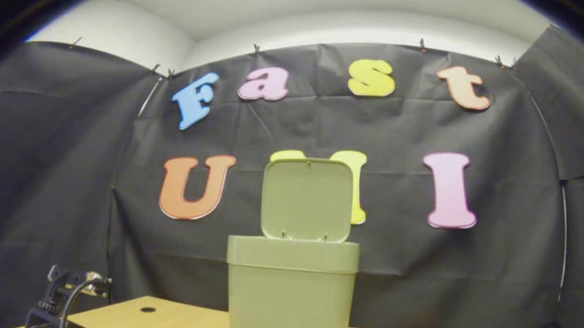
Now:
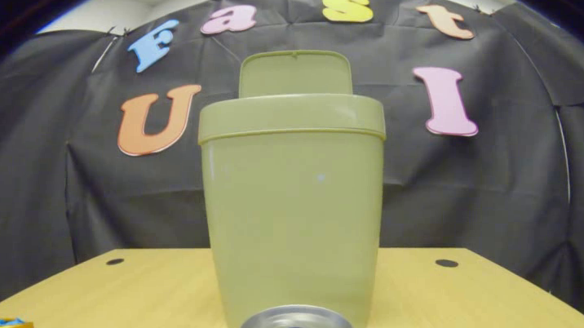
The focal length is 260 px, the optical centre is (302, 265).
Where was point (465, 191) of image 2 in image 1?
[457, 280]
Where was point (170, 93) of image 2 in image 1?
[208, 161]
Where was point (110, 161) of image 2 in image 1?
[151, 217]
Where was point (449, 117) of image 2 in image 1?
[449, 209]
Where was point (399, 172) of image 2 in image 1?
[398, 264]
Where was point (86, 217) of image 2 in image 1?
[124, 261]
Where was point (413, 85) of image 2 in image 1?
[422, 174]
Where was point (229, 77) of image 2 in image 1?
[259, 155]
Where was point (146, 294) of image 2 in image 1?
out of view
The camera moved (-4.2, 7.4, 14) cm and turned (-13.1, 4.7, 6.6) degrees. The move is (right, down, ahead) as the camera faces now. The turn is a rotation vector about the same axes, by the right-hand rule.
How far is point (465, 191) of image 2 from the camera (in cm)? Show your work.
Match in image 1: (457, 280)
Lens distortion: too large to triangulate
Depth ~ 62.8 cm
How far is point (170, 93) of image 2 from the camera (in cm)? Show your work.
Match in image 1: (208, 161)
Lens distortion: too large to triangulate
Depth ~ 62.4 cm
